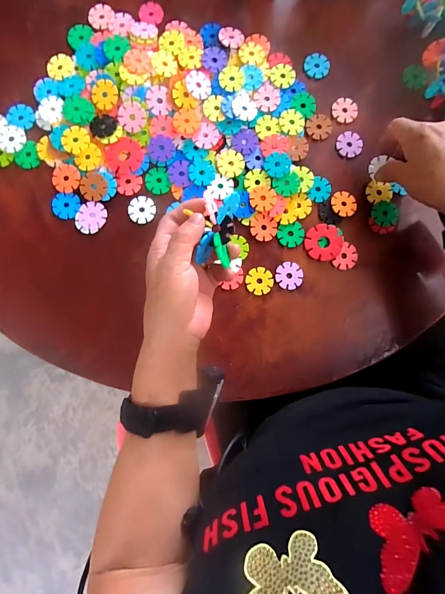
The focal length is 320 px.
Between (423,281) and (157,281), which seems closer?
(157,281)

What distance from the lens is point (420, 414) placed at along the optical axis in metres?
0.254

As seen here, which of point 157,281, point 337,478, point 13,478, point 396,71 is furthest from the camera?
point 13,478

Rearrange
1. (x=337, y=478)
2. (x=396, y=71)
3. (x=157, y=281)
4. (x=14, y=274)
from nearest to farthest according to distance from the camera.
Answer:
1. (x=337, y=478)
2. (x=157, y=281)
3. (x=14, y=274)
4. (x=396, y=71)

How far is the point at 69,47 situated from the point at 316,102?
12.11 inches

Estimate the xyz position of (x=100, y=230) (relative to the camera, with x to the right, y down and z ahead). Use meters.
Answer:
(-0.142, -0.077, 0.373)

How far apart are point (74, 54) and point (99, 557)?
1.714ft

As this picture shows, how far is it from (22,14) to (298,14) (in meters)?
0.340

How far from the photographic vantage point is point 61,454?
34.28 inches

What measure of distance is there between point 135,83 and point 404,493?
459 millimetres

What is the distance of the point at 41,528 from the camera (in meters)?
0.855

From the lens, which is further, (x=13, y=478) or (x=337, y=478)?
(x=13, y=478)

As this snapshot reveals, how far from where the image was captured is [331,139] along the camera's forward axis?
1.290 feet

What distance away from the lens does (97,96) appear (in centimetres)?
37.4

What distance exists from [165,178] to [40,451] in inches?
33.18

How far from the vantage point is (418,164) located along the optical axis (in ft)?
1.032

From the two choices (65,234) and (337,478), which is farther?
(65,234)

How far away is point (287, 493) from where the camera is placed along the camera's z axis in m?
0.213

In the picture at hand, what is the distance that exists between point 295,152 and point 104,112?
230mm

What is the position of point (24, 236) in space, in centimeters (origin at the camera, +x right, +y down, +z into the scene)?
(-22.8, -6.9, 36.8)

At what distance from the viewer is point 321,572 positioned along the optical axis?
0.164m

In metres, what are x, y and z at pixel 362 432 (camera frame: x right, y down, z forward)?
(0.113, 0.109, 0.258)

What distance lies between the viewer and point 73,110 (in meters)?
0.372
